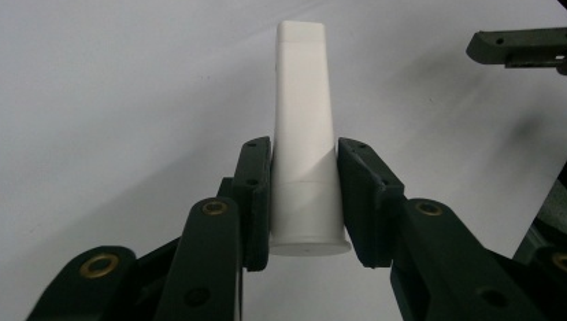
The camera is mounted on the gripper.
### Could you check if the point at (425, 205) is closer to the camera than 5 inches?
Yes

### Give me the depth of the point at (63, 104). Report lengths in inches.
5.7

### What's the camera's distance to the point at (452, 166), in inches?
8.7

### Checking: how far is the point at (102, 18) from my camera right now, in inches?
6.5

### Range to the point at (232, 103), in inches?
6.9

